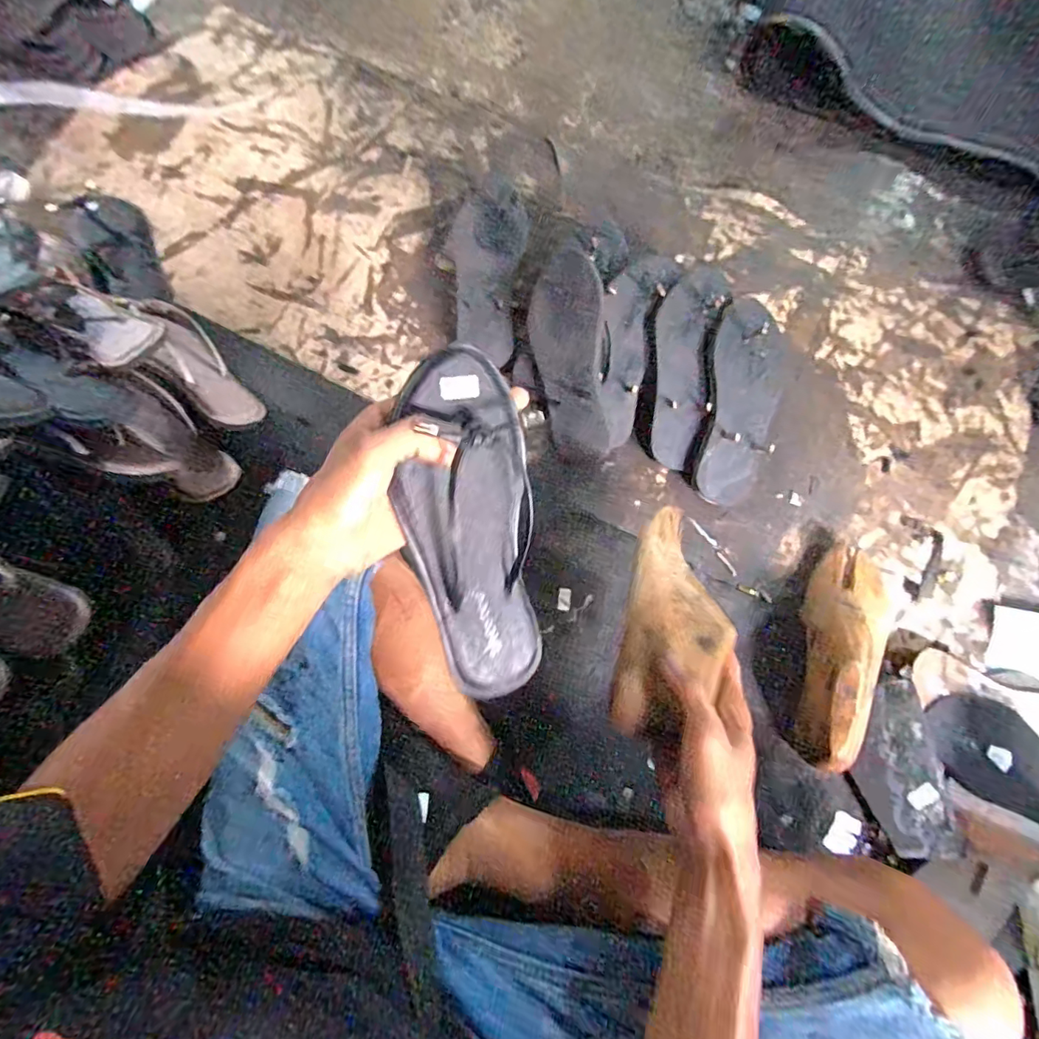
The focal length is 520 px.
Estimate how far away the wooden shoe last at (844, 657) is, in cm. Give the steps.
Endpoints: (862, 550), (810, 762)
True size: about 21.6 cm
Size in pixels = sqrt((862 - 810)^2 + (762 - 550)^2) = 218 px
Distance from the camera = focal length * true size / size in pixels = 520 * 21.6 / 218 = 51.5 cm
